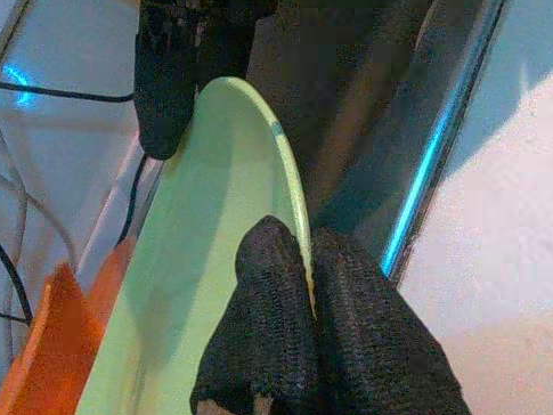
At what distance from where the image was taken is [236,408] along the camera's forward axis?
0.198 feet

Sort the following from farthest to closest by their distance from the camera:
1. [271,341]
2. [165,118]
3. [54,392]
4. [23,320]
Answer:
[23,320] → [54,392] → [165,118] → [271,341]

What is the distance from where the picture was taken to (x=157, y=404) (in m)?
0.191

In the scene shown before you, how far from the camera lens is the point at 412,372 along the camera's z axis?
0.202ft

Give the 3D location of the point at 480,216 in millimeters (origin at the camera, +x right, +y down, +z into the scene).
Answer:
(44, 2, 101)

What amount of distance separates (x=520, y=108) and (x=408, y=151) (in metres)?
0.031

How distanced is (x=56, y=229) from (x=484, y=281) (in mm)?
519

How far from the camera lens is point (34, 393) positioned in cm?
30.6

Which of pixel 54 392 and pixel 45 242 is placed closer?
pixel 54 392

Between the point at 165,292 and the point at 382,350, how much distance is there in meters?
0.174

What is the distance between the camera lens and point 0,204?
48.5 centimetres

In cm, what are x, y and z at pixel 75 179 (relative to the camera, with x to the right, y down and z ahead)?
(-23.1, -3.2, 52.5)

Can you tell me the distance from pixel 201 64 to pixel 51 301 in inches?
9.03

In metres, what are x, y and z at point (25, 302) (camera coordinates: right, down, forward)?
(-0.259, 0.098, 0.467)

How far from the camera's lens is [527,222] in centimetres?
9.2

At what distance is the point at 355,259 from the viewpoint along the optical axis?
3.31 inches

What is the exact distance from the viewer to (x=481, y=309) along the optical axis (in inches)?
3.40

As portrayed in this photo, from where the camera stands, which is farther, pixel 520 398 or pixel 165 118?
pixel 165 118

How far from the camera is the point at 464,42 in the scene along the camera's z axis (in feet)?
0.422

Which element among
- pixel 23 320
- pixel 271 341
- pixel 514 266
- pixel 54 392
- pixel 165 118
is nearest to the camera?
pixel 271 341

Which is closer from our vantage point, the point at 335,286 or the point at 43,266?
the point at 335,286

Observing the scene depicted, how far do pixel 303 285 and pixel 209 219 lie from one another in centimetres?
12.1

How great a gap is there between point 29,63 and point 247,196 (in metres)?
0.443
